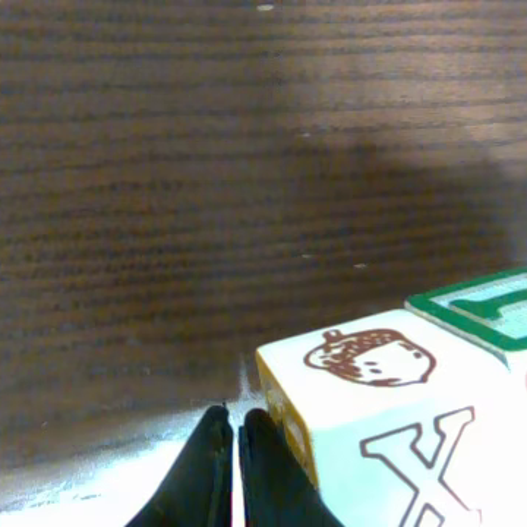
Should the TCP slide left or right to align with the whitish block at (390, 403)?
I'd say right.
